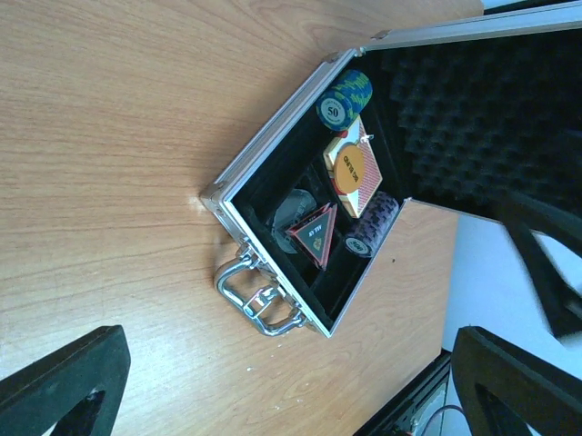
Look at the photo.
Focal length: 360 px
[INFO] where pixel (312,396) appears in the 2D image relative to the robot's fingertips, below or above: Below.
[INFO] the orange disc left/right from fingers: Right 58 mm.
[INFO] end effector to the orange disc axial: 272 mm.
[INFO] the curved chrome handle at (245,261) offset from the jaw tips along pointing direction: 165 mm.
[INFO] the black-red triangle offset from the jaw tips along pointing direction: 235 mm.
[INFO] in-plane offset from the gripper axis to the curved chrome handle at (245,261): Left 34 mm / down 73 mm.
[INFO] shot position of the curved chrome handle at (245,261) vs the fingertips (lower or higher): Higher.
